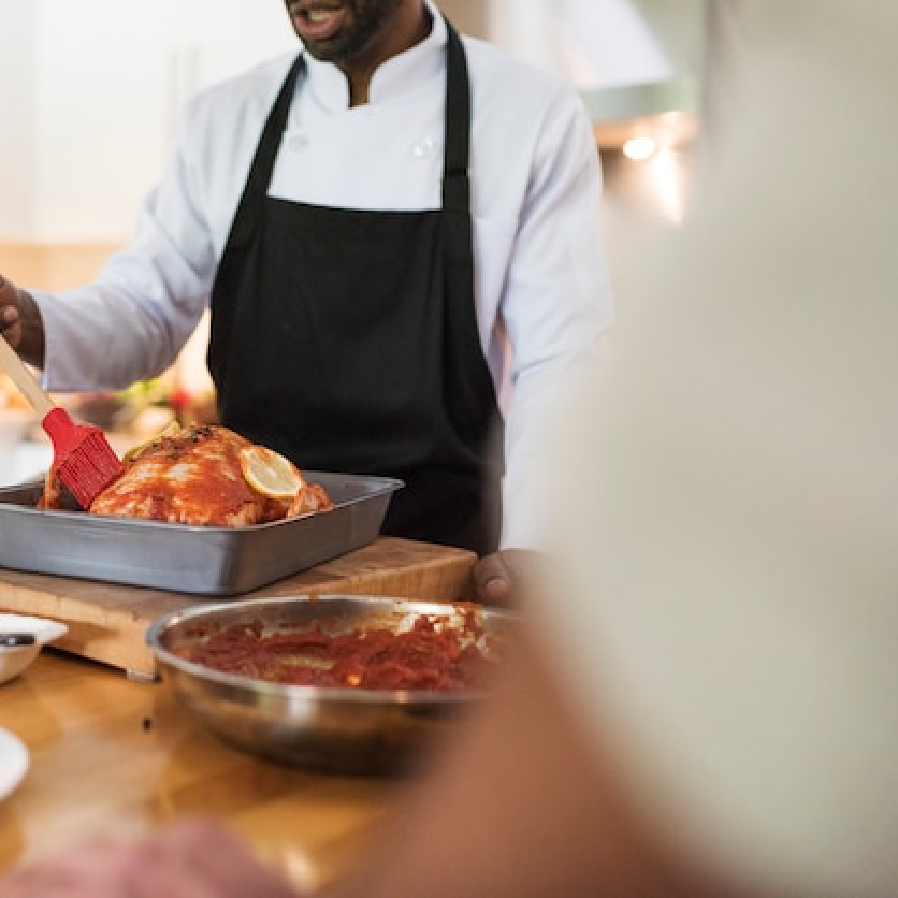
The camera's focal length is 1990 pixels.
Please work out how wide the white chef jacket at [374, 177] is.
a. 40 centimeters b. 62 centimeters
b. 62 centimeters

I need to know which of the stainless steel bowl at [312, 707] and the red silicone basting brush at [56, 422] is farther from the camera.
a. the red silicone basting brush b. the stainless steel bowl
a. the red silicone basting brush

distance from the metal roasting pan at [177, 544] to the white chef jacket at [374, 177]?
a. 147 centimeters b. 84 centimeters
b. 84 centimeters

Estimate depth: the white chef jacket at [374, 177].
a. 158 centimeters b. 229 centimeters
b. 229 centimeters

